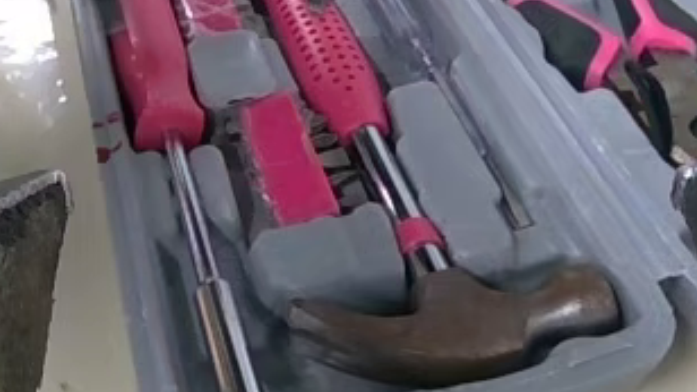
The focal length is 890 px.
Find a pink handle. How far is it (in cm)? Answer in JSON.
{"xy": [336, 75], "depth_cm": 25.9}
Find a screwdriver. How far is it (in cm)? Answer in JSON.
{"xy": [168, 121], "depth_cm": 25.1}
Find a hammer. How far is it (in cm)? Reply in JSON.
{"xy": [465, 331], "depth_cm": 20.1}
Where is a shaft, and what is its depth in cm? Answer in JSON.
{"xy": [220, 316], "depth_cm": 20.6}
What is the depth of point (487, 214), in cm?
22.9
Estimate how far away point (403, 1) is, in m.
0.292
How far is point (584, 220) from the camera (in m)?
0.221
